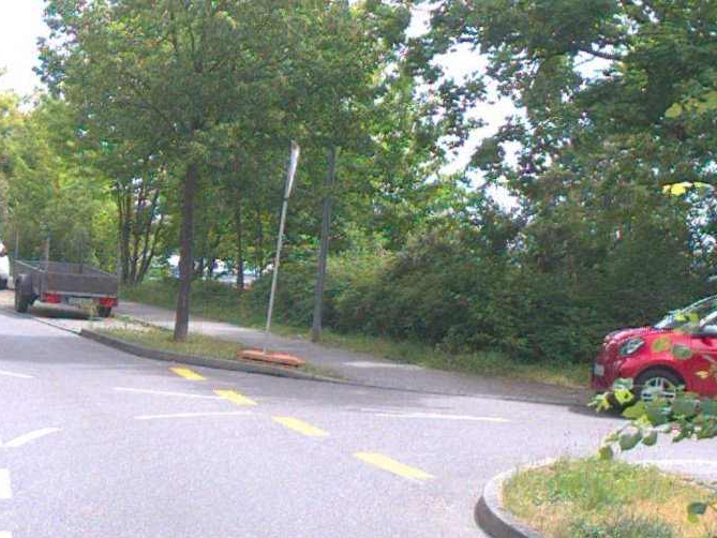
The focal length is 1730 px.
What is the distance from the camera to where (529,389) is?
23086 millimetres

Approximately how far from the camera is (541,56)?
1132 inches

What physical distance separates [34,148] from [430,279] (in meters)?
26.7

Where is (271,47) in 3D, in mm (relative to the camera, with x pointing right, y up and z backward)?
(-1321, 3189, -26142)

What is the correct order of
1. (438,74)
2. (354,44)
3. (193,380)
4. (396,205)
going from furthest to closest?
(396,205), (438,74), (354,44), (193,380)

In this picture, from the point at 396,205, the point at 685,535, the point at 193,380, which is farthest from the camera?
the point at 396,205

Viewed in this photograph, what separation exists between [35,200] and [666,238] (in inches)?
1254

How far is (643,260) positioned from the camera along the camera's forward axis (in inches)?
1065

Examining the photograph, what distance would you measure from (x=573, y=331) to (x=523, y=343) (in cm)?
83

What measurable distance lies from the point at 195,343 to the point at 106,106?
3820 mm

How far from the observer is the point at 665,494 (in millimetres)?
11538

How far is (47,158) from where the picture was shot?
51.6m

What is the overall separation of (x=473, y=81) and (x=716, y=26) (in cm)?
573

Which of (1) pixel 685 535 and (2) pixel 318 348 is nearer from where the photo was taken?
(1) pixel 685 535

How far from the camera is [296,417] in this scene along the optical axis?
1730cm

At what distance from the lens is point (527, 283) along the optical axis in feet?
88.4

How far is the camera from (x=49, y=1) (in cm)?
2759

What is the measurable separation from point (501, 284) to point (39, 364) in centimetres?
734

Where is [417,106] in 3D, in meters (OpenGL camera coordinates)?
(1.17, 3.07, -34.49)

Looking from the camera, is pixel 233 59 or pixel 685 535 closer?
pixel 685 535

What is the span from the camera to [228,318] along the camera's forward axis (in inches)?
1359

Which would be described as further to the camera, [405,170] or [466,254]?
[405,170]

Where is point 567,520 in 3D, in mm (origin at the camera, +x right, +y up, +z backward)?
(1229, -1416, -10277)
